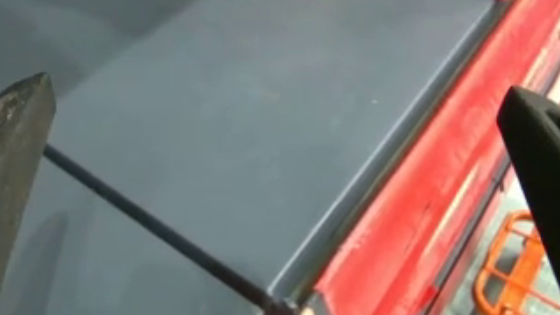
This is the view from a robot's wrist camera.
How big is the depth gap between the spot at (94, 67) and the spot at (50, 291)? (Unit: metres) Just the number. 0.062
How big is the depth gap between the spot at (522, 257) and the spot at (294, 152)? (Unit: metres) Just the number. 0.932
How big is the depth gap between the spot at (377, 55) and the spot at (317, 182)? (Unit: metres) Just the number. 0.049
